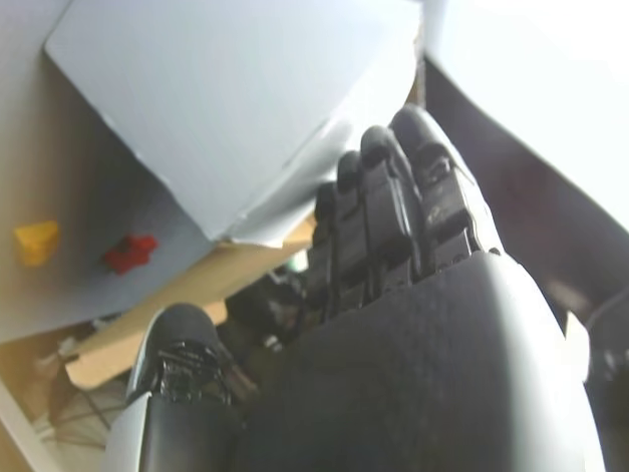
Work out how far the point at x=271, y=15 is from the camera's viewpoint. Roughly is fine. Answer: It's roughly 0.16 metres from the lens.
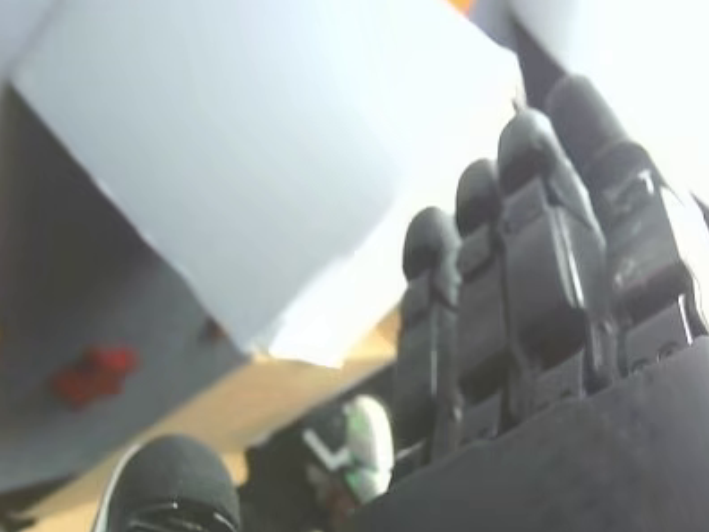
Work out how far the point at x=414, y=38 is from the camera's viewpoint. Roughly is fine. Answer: It's roughly 0.21 metres from the lens.
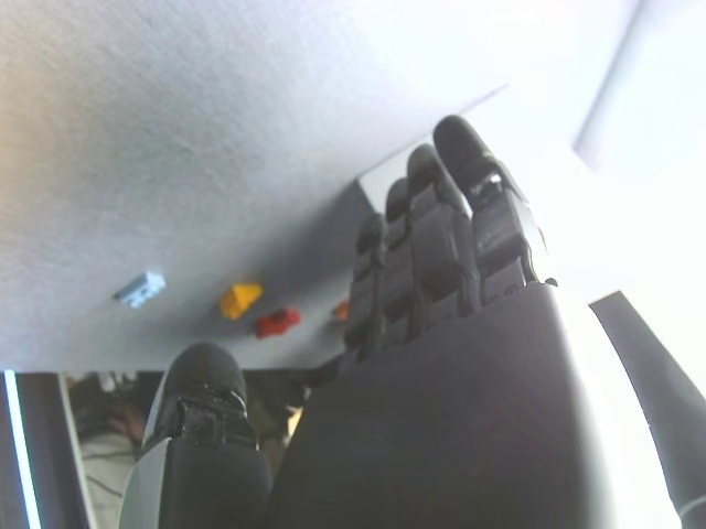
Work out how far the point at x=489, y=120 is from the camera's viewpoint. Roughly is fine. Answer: It's roughly 0.28 metres from the lens.
